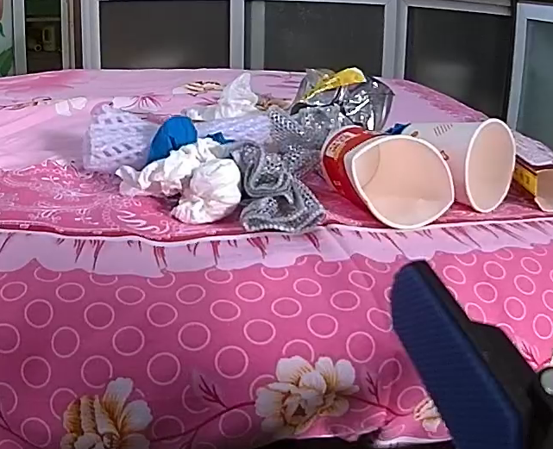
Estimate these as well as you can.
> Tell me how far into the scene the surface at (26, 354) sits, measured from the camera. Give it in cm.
21.8 cm.
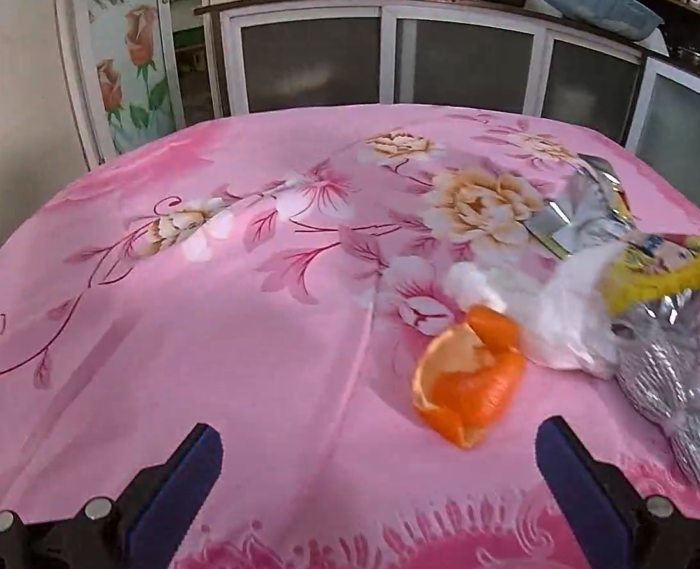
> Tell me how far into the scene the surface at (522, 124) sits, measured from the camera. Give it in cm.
50.8 cm.
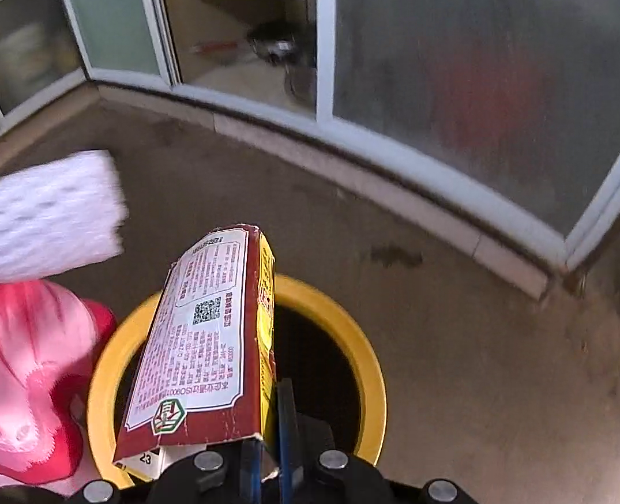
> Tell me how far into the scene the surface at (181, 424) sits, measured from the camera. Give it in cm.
9.2 cm.
